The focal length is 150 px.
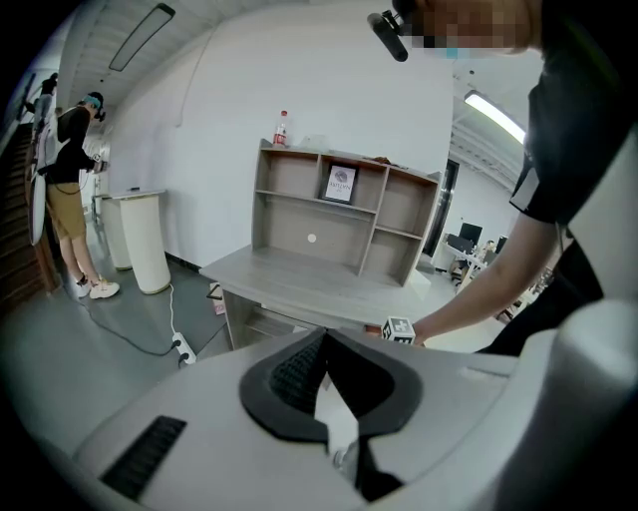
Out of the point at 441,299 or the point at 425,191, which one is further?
the point at 441,299

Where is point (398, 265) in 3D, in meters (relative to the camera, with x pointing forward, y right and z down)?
(0.837, 0.464, 0.078)

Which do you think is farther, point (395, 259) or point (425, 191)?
point (395, 259)

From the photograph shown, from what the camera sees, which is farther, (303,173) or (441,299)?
(441,299)

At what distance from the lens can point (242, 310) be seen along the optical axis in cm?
80.4

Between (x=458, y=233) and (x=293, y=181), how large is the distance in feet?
12.733

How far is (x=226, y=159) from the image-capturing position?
799 millimetres

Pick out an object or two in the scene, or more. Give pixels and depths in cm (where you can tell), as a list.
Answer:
- person (69,191)
- desk (300,280): 64.5 cm

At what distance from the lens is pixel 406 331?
32.6 cm

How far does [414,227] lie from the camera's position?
74.4 centimetres

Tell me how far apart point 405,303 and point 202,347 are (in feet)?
3.442

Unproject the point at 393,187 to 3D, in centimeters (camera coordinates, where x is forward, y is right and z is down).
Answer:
(70.5, 38.0, -34.4)

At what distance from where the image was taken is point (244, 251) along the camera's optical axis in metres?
0.813

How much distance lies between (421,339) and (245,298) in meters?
0.872

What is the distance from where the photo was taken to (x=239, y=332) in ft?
2.655

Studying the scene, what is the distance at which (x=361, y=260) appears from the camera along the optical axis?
780 mm

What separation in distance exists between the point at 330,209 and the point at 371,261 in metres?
0.387

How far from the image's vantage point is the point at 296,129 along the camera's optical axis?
688mm
